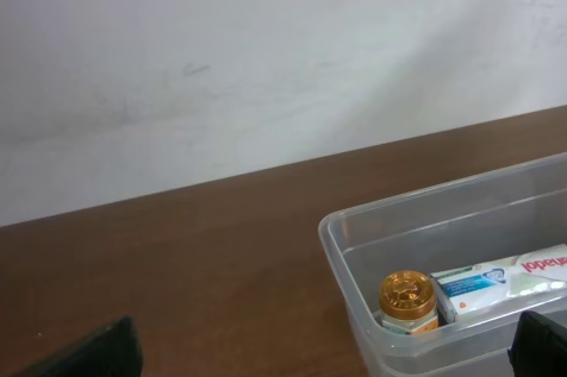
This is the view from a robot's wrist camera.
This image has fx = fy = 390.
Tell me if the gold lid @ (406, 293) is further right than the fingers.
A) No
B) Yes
B) Yes
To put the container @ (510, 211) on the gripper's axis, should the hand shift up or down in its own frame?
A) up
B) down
B) down
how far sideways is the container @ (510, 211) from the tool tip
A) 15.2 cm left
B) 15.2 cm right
B) 15.2 cm right
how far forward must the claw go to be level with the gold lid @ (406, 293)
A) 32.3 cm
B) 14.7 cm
B) 14.7 cm
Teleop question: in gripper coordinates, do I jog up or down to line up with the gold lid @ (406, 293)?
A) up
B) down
B) down
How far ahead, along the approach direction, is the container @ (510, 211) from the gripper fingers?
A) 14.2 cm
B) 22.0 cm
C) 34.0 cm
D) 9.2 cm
B) 22.0 cm
